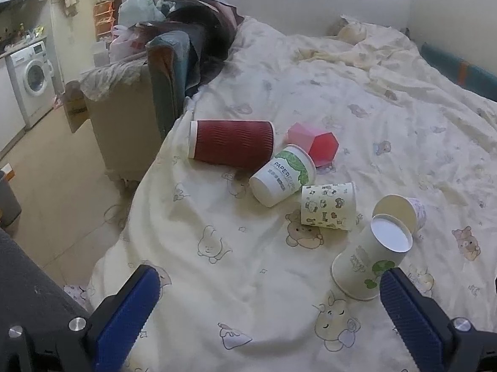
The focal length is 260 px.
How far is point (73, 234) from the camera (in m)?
0.893
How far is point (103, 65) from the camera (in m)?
0.751
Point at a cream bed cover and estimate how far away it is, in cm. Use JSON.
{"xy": [251, 348], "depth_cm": 19.0}
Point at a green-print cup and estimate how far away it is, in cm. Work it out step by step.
Location: (289, 172)
Edge pixels: (257, 199), (309, 156)
Apparent span = sqrt((309 - 257)**2 + (199 - 156)**2) = 67 px
Actual span ~ 9.9 cm
Distance = focal length * actual span / apparent span = 260 * 9.9 / 67 = 38.4 cm
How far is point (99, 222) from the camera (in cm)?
95.4
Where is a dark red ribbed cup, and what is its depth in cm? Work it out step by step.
Location: (235, 143)
Edge pixels: (189, 143), (273, 146)
Apparent span = sqrt((273 - 189)**2 + (146 - 143)**2) = 84 px
Actual span ~ 12.8 cm
Distance = focal length * actual span / apparent span = 260 * 12.8 / 84 = 39.6 cm
